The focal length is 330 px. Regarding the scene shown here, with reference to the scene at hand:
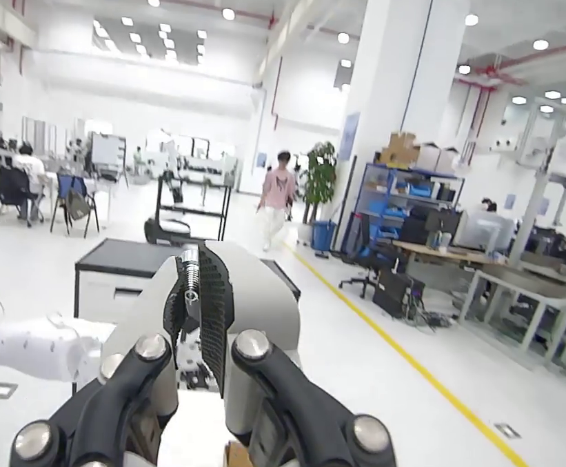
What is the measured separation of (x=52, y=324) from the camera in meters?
0.516

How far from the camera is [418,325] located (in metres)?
3.676

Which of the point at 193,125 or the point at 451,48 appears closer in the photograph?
the point at 451,48

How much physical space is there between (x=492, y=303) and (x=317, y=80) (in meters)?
6.542

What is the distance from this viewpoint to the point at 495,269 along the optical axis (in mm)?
3906

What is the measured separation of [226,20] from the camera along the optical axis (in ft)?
25.884

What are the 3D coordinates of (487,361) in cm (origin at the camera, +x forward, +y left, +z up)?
(311.7, -179.9, -113.6)

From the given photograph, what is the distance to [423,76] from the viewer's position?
526.2 centimetres

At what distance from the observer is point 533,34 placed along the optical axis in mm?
6924

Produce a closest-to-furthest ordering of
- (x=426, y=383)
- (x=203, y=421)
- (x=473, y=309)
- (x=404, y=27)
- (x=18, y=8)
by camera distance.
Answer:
(x=203, y=421)
(x=426, y=383)
(x=473, y=309)
(x=404, y=27)
(x=18, y=8)

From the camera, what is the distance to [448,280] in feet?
14.774

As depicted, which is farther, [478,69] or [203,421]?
[478,69]

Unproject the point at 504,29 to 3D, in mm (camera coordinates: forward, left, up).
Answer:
(6879, -4070, 3763)

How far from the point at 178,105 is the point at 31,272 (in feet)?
19.562

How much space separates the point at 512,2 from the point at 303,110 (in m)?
4.276

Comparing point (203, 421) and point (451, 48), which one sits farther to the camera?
point (451, 48)

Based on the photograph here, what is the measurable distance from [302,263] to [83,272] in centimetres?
451.7

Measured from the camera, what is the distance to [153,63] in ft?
24.374

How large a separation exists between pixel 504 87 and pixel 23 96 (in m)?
10.376

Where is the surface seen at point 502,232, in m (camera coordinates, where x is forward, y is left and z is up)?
(4.299, -2.540, 0.009)

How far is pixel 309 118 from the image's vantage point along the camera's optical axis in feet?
28.743

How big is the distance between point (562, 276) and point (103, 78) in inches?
337.88

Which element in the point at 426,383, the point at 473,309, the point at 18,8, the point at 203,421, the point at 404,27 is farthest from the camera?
the point at 18,8
